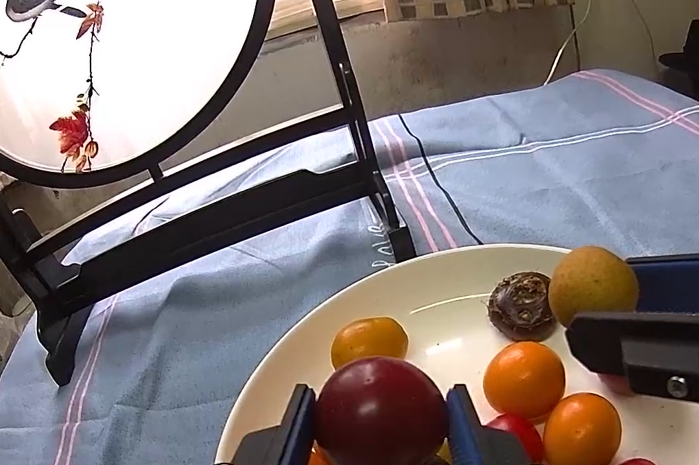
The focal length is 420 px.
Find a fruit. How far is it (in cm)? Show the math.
Pixel: (383, 422)
Opposite edges: (315, 420), (447, 420)
Size in the image = 447 − 315 = 132 px
Real size ≈ 3.5 cm
Depth = focal length × real size ÷ size in the image = 420 × 3.5 ÷ 132 = 11.1 cm
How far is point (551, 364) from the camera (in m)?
0.176
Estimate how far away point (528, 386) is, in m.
0.174
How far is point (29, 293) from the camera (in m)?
0.299
